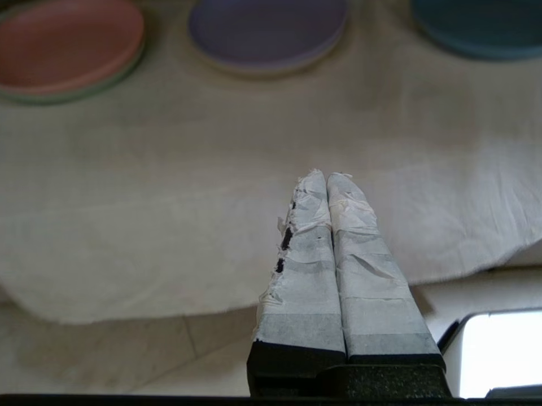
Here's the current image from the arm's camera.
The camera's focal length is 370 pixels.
**Question:** Tell me how far into the scene the surface at column 148, row 127 sits, measured from the camera. Use centimetres. Answer in a sentence.
**Answer:** In camera coordinates, the surface at column 148, row 127 has a depth of 40.5 cm.

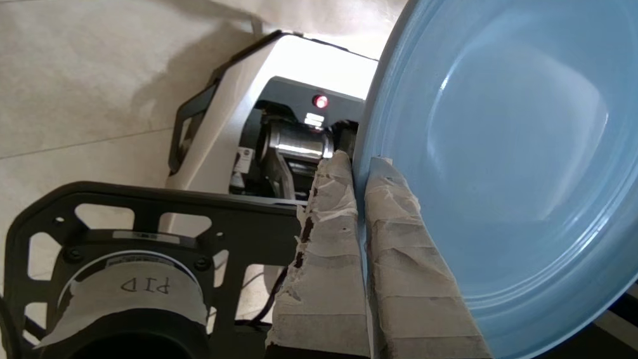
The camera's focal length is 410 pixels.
**Question:** Tell me how far into the scene the surface at column 314, row 77 sits, measured from the camera. Use centimetres. Answer in a sentence.
**Answer:** In camera coordinates, the surface at column 314, row 77 has a depth of 92.3 cm.

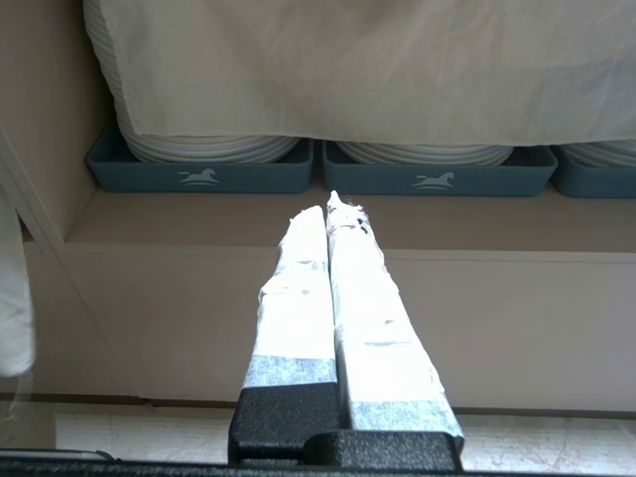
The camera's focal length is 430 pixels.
**Question:** Tell me how far into the scene the surface at column 196, row 33 sits, measured from the camera. Use centimetres. Answer in a sentence.
**Answer:** In camera coordinates, the surface at column 196, row 33 has a depth of 36.6 cm.

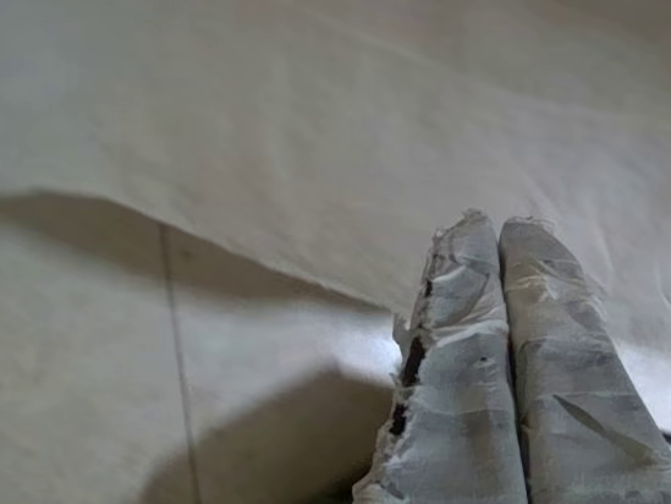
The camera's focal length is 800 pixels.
**Question:** Tell me how far into the scene the surface at column 34, row 299 sits, measured from the camera. Use centimetres. Answer in a sentence.
**Answer:** In camera coordinates, the surface at column 34, row 299 has a depth of 66.5 cm.

